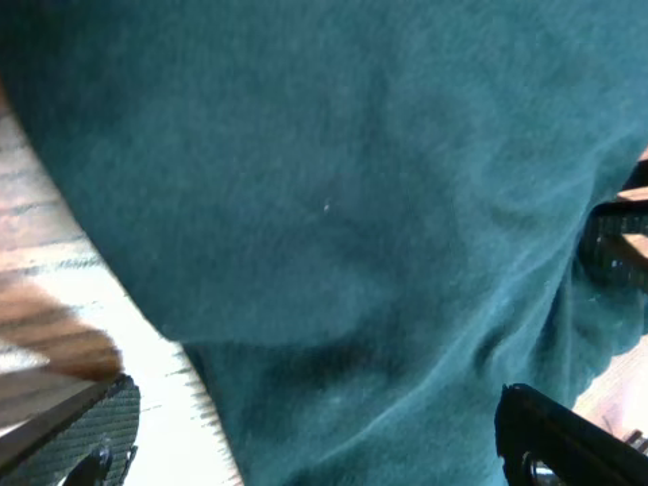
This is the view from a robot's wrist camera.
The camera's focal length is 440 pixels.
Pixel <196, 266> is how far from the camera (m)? 0.093 meters.
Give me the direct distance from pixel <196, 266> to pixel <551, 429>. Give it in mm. 74 millimeters.
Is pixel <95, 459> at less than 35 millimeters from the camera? No.
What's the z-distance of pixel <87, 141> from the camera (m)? 0.073 meters.
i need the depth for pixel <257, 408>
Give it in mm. 114 millimeters.
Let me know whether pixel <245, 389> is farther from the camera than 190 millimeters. No.
